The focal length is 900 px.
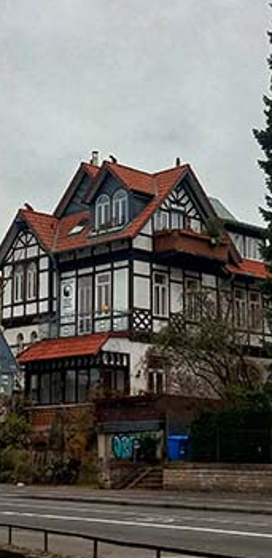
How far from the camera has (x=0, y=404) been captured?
4419 cm

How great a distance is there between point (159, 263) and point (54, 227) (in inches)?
317

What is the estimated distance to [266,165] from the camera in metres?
34.4

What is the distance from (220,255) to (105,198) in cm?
669

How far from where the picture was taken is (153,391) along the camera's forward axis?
43.0 meters

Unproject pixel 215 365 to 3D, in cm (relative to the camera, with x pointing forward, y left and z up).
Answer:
(3969, -351, -383)

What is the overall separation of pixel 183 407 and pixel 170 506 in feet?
40.6

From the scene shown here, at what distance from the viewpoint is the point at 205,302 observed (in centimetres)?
4164

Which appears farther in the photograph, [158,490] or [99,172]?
[99,172]

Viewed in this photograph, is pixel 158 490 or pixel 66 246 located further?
pixel 66 246

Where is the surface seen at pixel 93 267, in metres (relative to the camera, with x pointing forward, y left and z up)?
(45.71, 2.18, 0.60)

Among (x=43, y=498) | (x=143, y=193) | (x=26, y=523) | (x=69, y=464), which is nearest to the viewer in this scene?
(x=26, y=523)

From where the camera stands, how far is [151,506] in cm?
2592

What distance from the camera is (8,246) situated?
50.8 meters

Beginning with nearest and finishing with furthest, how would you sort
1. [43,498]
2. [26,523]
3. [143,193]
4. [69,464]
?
[26,523]
[43,498]
[69,464]
[143,193]

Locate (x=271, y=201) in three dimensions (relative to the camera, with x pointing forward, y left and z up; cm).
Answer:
(3441, -516, 295)

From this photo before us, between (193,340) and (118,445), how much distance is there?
5628mm

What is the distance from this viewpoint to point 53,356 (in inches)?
1709

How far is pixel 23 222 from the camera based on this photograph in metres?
50.1

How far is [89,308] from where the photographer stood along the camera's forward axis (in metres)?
45.1

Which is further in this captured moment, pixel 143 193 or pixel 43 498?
pixel 143 193

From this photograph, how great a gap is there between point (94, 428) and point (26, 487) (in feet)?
13.0

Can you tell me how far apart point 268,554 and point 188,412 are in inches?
925
